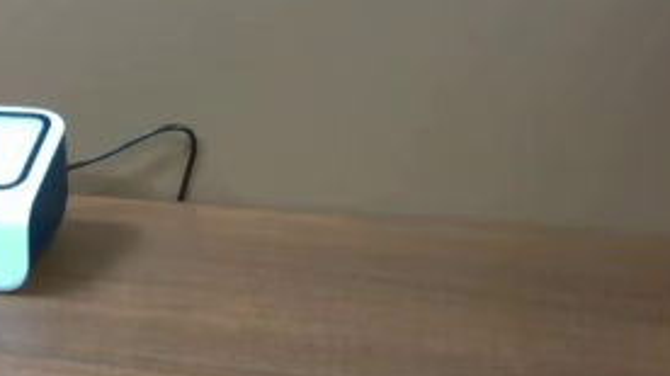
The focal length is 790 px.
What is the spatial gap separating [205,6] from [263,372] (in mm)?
281

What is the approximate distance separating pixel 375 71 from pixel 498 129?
10.1 cm

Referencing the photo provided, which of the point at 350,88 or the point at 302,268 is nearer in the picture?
the point at 302,268

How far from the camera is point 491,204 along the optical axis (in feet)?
2.05

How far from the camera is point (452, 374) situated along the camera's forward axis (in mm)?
434

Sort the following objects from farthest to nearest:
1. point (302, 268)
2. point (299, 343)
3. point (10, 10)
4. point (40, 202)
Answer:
point (10, 10) > point (302, 268) > point (40, 202) > point (299, 343)

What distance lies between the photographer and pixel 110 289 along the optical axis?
1.602ft

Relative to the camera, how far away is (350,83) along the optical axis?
591mm

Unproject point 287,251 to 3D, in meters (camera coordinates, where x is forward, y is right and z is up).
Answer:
(0.555, -0.035, -0.045)

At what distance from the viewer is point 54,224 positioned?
0.53 metres

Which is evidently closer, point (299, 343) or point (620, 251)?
point (299, 343)

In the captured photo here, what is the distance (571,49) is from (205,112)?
26.6 centimetres

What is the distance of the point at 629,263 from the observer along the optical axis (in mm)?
572

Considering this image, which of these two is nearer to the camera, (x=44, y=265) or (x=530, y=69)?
(x=44, y=265)

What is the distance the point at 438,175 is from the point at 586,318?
0.548ft

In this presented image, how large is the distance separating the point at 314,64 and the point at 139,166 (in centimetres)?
16.2

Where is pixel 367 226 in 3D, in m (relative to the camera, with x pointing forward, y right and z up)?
(0.598, 0.023, -0.030)

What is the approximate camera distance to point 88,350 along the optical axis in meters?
0.42

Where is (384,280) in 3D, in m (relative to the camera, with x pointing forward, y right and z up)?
(0.524, 0.031, -0.061)

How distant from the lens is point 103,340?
43.6cm

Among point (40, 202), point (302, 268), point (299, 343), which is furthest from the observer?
point (302, 268)

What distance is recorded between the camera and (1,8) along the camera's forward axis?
22.65 inches

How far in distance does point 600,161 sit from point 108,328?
377mm
